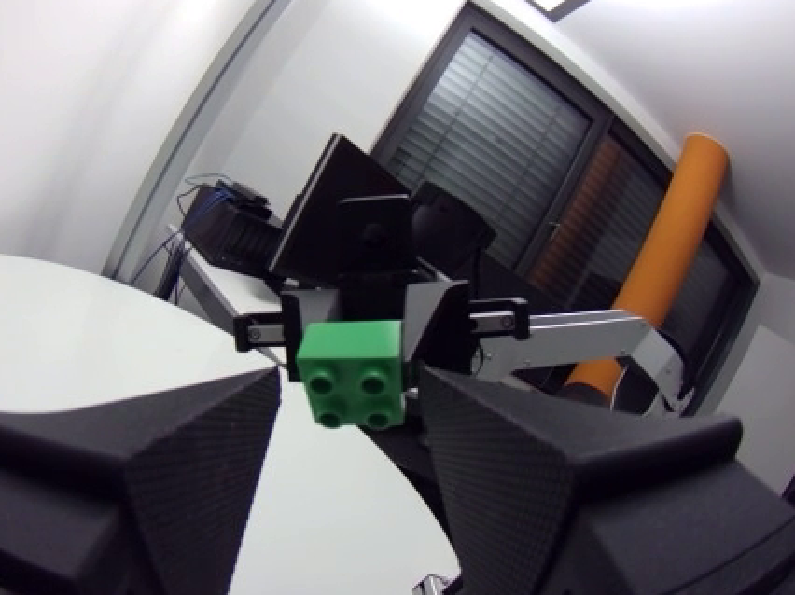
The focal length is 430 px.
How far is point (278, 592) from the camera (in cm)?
35.0
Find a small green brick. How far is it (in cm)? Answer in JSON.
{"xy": [351, 351], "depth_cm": 12.7}
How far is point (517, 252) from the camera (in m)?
2.81
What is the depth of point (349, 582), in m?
0.41
